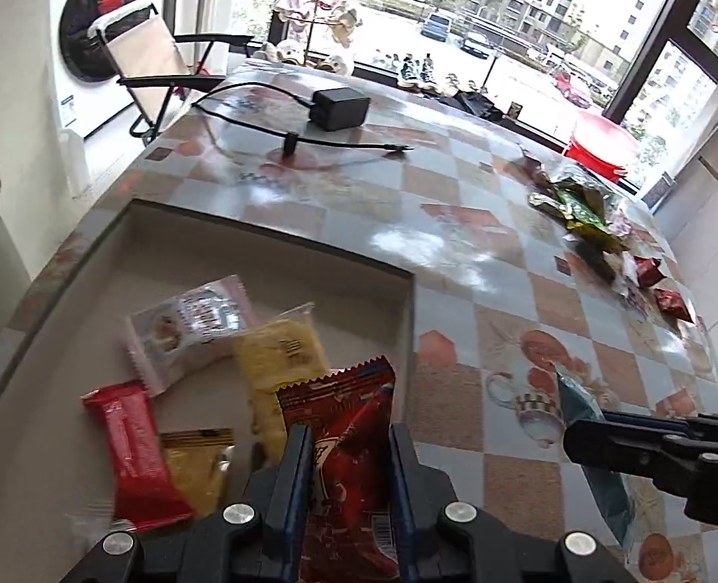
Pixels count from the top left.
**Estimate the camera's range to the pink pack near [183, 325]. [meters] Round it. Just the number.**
0.20

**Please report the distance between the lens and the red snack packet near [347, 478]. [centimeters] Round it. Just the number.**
10

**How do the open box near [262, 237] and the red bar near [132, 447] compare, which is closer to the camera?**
red bar

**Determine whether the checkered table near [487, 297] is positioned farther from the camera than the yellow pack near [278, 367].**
Yes

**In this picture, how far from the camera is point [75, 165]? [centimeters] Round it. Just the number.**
93

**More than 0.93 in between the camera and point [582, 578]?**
Yes

